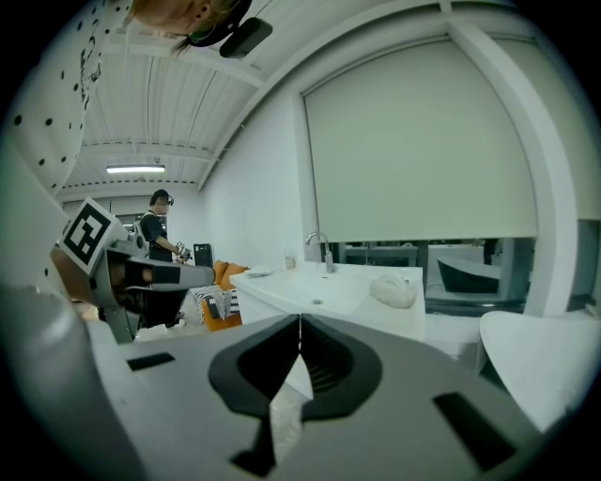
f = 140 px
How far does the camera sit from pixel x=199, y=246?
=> Its depth is about 112.7 inches.
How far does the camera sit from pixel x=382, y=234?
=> Its depth is about 32.7 inches.
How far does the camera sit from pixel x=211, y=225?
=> Its depth is about 113.7 inches.
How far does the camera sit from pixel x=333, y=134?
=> Its depth is about 38.6 inches.
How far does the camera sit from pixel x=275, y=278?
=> Its depth is about 34.9 inches.
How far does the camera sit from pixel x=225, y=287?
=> Its depth is about 63.0 inches.
